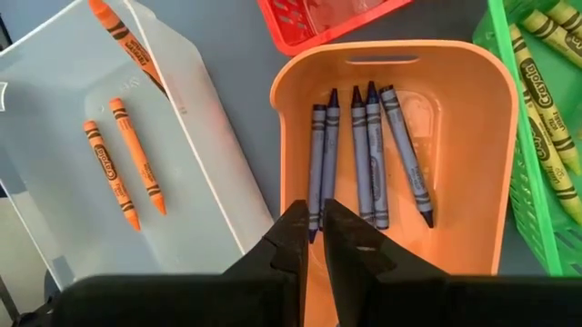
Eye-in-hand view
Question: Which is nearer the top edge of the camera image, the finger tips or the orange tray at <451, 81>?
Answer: the orange tray at <451, 81>

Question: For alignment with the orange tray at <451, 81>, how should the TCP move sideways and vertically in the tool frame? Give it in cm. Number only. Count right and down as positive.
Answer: (+7.1, -4.2)

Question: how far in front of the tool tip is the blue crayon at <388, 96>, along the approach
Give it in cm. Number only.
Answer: 7.9

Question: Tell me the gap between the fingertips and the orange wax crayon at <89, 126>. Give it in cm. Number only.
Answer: 19.9

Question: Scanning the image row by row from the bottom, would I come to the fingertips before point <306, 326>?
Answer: no

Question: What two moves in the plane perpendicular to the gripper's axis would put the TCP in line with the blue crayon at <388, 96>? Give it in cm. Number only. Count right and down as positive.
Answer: (+4.7, -3.1)

